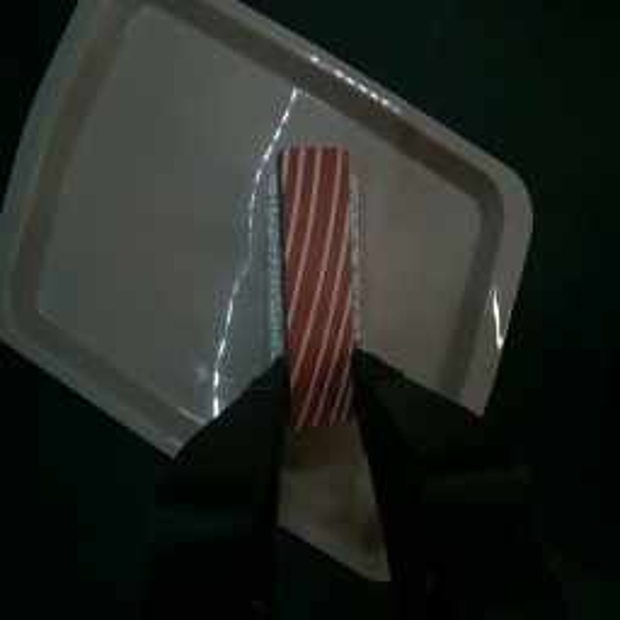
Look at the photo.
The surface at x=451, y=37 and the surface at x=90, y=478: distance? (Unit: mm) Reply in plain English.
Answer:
The surface at x=90, y=478 lies at a distance from the surface at x=451, y=37 of about 229mm.
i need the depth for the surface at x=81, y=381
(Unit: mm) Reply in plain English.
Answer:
The distance between the lens and the surface at x=81, y=381 is 164mm.
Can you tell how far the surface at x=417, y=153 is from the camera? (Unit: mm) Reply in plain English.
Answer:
Along the camera's viewing axis, the surface at x=417, y=153 is 174mm out.
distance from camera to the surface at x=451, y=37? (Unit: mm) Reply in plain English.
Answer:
Seen from the camera, the surface at x=451, y=37 lies at a depth of 176mm.
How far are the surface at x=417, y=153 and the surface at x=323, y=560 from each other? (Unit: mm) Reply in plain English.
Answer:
The segment joining the surface at x=417, y=153 and the surface at x=323, y=560 has a length of 147mm.
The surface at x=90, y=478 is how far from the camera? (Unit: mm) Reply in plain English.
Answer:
The camera is separated from the surface at x=90, y=478 by 175mm.
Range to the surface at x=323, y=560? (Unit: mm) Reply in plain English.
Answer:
The scene depth at the surface at x=323, y=560 is 175mm.
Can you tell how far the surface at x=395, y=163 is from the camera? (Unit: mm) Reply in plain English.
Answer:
The camera is separated from the surface at x=395, y=163 by 176mm.
